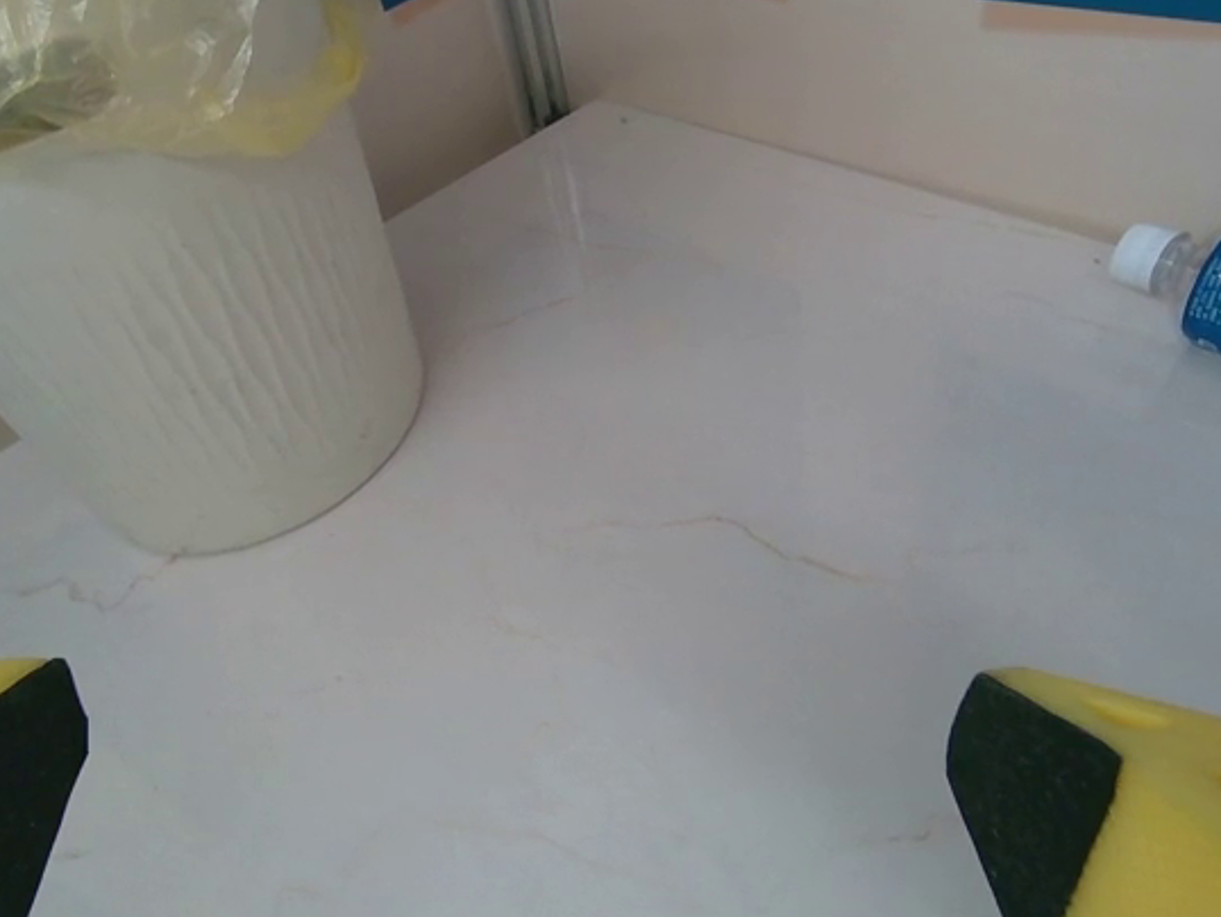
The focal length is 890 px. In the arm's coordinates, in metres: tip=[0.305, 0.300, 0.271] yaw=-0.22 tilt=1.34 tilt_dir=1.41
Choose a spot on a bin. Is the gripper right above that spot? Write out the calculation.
Bin: at (100, 184)
Where the gripper would land: below the picture
Offset right in the picture ≈ -0.167 m
Offset up in the picture ≈ 0.251 m
Picture right, in the arm's axes = (cos(yaw), sin(yaw)) = (cos(-0.22), sin(-0.22)) = (0.976, -0.218)
Picture up, in the arm's axes = (-sin(yaw), cos(yaw)) = (0.218, 0.976)
Move = offset right × picture right + offset up × picture up = -0.167 × (0.976, -0.218) + 0.251 × (0.218, 0.976) = (-0.108, 0.281) m
Target = tip + move = (0.305, 0.300) + (-0.108, 0.281) = (0.197, 0.581) m
Distance to move = √((-0.108)² + 0.281²) = 0.301 m
Lined up (within 0.02 m)? 0.301 ≥ 0.02, so no
